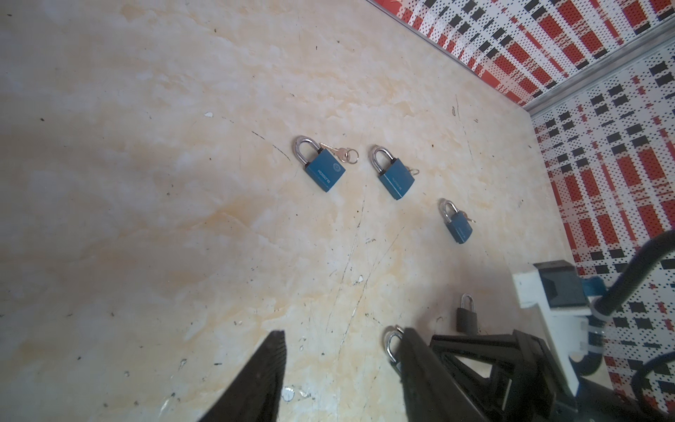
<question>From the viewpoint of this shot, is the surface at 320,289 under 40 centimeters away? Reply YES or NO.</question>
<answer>YES</answer>
